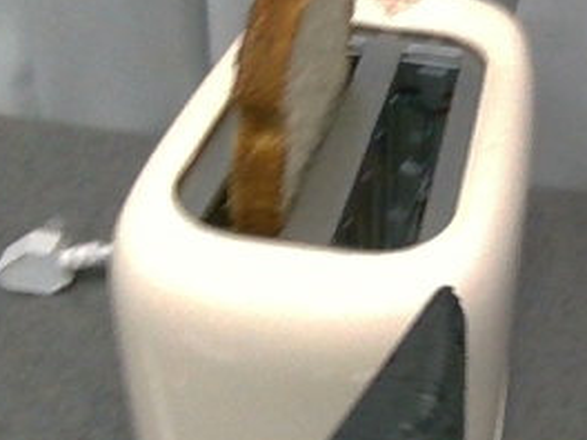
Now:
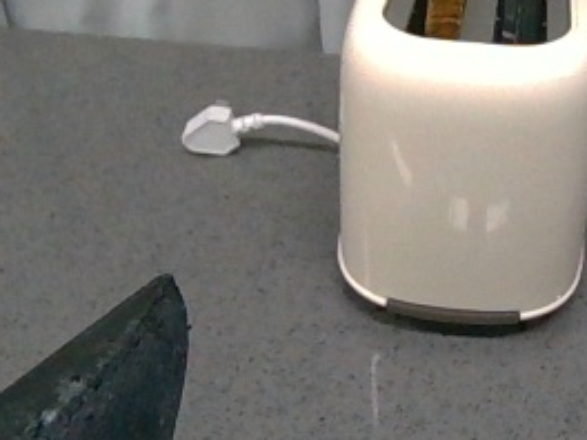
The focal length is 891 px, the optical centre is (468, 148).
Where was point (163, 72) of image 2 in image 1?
[10, 162]
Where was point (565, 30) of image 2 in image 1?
[447, 218]
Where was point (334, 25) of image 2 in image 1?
hidden
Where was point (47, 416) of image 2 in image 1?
on the gripper
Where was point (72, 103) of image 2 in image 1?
out of view
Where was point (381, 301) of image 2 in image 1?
out of view
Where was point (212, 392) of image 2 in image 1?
out of view
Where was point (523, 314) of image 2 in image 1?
out of view
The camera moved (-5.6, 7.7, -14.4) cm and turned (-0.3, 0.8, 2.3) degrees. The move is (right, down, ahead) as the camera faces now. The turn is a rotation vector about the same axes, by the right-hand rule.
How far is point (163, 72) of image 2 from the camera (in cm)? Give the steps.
Same point in image 1: (10, 162)
Lens distortion: small
Corrected for the turn = (10, 162) rotated by (0.3, -0.8, -2.3) degrees = (-5, 176)
Disparity in x = -5 − 163 = -168 px
Pixels from centre = -5 − 468 = -473 px
Depth = (focal length × move right − pixels from centre × move ahead) ÷ disparity = (891 × (-5.6) − (-473) × (-14.4)) ÷ (-168) = (-4989.6 − 6811.2) ÷ (-168) = -11800.8 ÷ (-168) = 70.2 cm
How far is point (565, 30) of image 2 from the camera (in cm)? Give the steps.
Same point in image 1: (447, 218)
Lens distortion: small
Corrected for the turn = (447, 218) rotated by (0.3, -0.8, -2.3) degrees = (437, 214)
Disparity in y = 214 − 30 = 184 px
Pixels from centre = 214 − 148 = 66 px
Depth = (focal length × move down − pixels from centre × move ahead) ÷ disparity = (891 × 7.7 − 66 × (-14.4)) ÷ 184 = (6860.7 − (-950.4)) ÷ 184 = 7811.1 ÷ 184 = 42.5 cm
